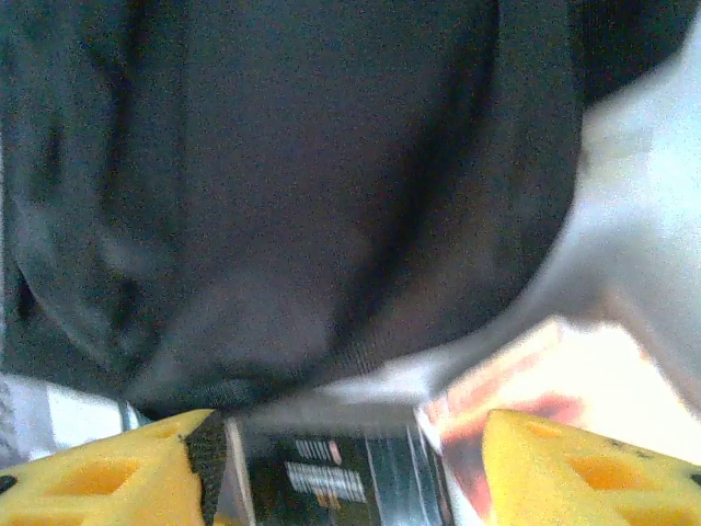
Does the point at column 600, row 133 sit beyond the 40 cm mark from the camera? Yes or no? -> No
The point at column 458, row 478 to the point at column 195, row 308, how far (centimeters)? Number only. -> 14
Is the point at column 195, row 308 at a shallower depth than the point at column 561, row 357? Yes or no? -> No
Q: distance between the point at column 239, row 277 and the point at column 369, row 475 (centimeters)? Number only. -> 13
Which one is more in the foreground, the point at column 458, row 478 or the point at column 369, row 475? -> point at column 458, row 478
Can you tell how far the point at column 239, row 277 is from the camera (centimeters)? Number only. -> 18
